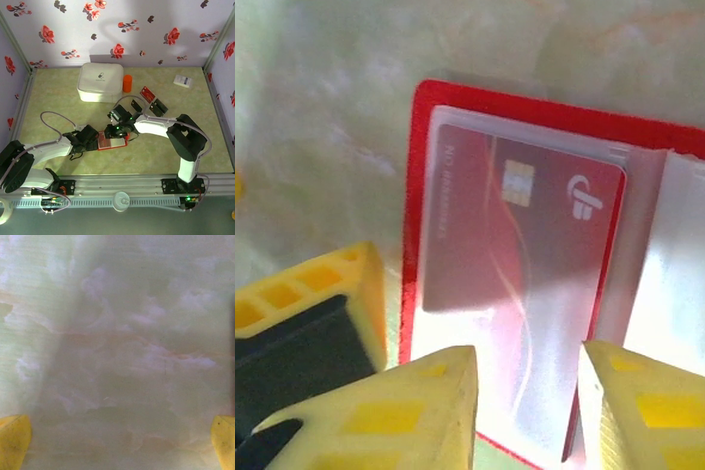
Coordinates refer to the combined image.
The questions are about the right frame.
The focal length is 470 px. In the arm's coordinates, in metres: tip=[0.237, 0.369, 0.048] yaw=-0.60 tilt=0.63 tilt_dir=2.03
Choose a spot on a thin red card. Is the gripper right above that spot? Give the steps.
Thin red card: at (516, 243)
Where the gripper would land: (585, 316)
Error right in the picture ~ -0.019 m
Error up in the picture ~ 0.017 m
Picture right, in the arm's axes = (cos(yaw), sin(yaw)) = (cos(-0.60), sin(-0.60)) = (0.825, -0.565)
Picture up, in the arm's axes = (-sin(yaw), cos(yaw)) = (0.565, 0.825)
Move = error right * picture right + error up * picture up = -0.019 * (0.825, -0.565) + 0.017 * (0.565, 0.825) = (-0.006, 0.025) m
Target = tip + move = (0.237, 0.369) + (-0.006, 0.025) = (0.231, 0.394) m
Distance to move = sqrt((-0.006)**2 + 0.025**2) = 0.026 m
Lined up (within 0.02 m)? 0.026 >= 0.02, so no
